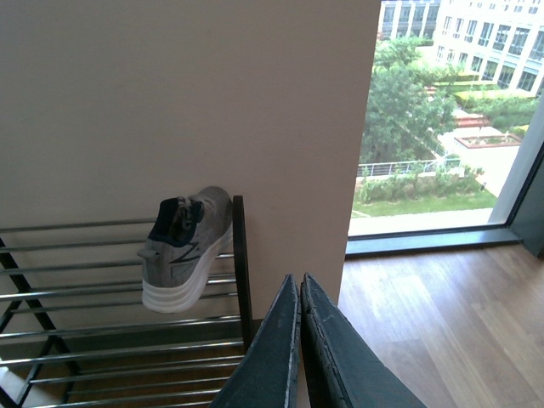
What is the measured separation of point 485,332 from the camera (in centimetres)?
107.5

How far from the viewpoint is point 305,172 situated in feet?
2.073

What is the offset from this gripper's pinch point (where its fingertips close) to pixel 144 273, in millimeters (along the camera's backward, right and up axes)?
(-335, -172, -62)

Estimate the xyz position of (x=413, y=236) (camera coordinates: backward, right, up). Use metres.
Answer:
(-1.417, 0.593, -0.121)

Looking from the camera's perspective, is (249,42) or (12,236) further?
(12,236)

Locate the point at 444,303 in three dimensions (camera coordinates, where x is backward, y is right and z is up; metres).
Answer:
(-1.167, 0.597, -0.330)

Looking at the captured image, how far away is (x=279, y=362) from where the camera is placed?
0.213ft

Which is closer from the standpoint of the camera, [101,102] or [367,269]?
[101,102]

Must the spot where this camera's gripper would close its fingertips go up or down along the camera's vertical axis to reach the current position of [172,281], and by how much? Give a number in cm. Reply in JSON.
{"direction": "down", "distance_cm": 7.3}

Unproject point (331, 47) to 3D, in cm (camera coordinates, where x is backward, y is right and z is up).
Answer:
(-51.4, 9.1, 24.6)

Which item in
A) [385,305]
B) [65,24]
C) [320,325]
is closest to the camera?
[320,325]

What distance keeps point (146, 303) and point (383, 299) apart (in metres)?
0.917

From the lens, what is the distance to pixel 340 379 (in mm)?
62

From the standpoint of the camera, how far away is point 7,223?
2.060 feet

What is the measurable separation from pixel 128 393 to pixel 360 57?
0.930m

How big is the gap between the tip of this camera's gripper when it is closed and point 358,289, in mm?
1156

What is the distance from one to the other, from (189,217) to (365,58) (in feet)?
1.203

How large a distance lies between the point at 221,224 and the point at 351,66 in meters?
0.327

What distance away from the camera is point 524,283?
1.257 m

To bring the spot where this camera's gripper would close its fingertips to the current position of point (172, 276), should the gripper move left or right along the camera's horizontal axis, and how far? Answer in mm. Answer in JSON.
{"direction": "left", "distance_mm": 135}

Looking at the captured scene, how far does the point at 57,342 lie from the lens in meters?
0.800

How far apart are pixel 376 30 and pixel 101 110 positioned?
44.5 cm

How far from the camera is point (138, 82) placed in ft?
1.705

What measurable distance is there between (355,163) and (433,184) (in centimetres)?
84.3

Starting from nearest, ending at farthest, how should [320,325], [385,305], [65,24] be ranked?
1. [320,325]
2. [65,24]
3. [385,305]

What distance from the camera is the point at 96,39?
1.581 feet

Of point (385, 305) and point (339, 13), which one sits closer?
point (339, 13)
